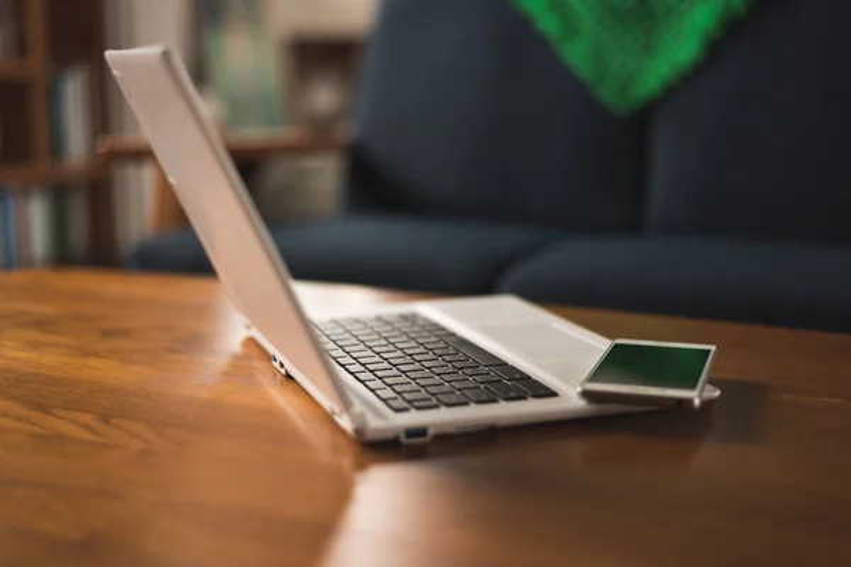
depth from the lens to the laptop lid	902 millimetres
